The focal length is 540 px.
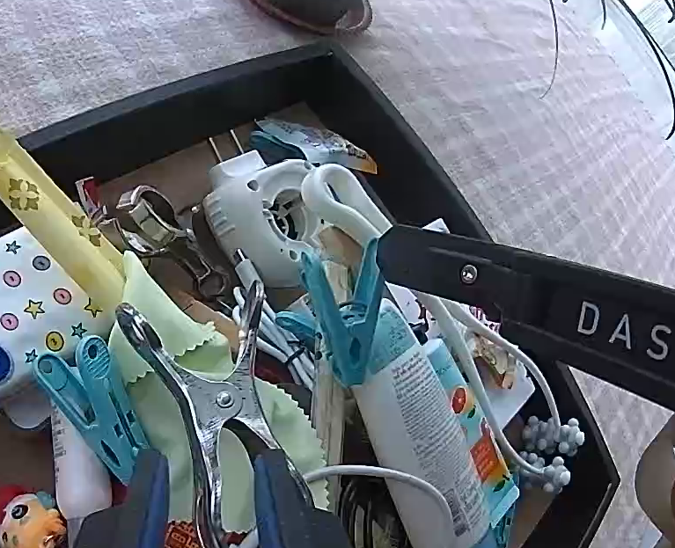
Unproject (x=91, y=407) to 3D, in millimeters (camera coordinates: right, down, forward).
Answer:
(-80, 44, 161)

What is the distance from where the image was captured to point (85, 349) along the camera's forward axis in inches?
6.50

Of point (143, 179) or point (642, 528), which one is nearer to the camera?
point (143, 179)

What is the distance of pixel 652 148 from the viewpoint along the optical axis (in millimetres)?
806

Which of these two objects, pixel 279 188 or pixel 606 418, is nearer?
pixel 279 188

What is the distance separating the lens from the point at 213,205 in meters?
0.247

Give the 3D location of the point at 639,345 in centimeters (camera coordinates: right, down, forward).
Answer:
(8.0, 1.6, 12.5)

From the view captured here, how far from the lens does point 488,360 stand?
27.4cm

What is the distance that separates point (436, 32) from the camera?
0.512 metres

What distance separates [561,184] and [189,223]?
1.358ft

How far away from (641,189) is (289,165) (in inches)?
24.73

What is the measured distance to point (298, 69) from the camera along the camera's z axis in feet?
1.020

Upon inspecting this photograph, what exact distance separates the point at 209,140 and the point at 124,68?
71mm

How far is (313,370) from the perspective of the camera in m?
0.218

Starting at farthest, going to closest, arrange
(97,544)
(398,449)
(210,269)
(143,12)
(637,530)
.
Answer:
(637,530), (143,12), (210,269), (398,449), (97,544)

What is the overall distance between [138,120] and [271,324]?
11.4cm

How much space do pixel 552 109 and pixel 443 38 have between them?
171mm

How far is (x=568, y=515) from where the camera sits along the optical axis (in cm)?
30.5

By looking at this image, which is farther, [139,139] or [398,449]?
[139,139]

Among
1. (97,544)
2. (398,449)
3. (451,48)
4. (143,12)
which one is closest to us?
(97,544)

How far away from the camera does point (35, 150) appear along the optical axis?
194 millimetres

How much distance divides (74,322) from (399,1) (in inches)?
18.67

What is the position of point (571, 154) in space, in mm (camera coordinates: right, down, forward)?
(272, -137, 566)
